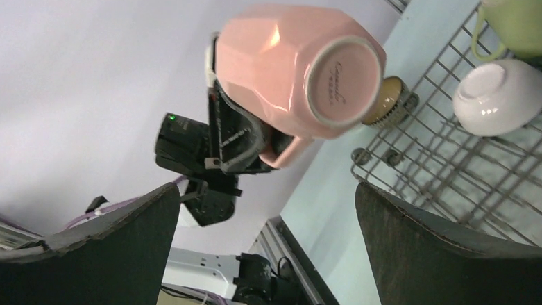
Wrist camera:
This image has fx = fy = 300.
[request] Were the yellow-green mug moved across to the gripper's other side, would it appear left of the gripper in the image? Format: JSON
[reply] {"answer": "yes"}
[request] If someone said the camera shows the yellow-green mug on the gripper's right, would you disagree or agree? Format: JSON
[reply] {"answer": "agree"}
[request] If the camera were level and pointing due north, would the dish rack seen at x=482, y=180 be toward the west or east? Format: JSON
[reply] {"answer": "east"}
